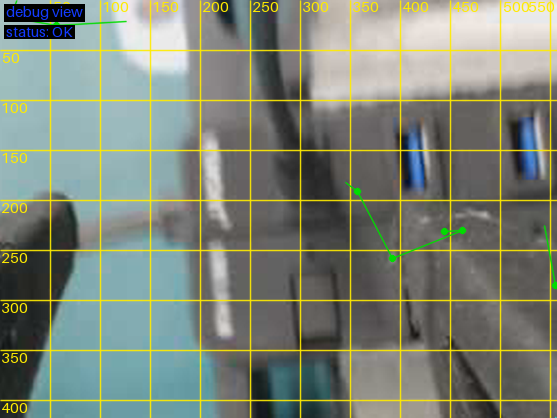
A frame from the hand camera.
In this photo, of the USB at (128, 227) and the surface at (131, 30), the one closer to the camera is the USB at (128, 227).
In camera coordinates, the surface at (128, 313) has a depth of twelve inches.
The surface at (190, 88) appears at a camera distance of twelve inches.
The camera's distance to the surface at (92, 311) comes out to twelve inches.
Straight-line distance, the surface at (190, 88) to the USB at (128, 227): two inches.
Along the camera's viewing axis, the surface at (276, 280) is nine inches out.
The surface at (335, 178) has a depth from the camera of nine inches.
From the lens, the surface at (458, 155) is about nine inches away.
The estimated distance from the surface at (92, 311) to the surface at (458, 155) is four inches.
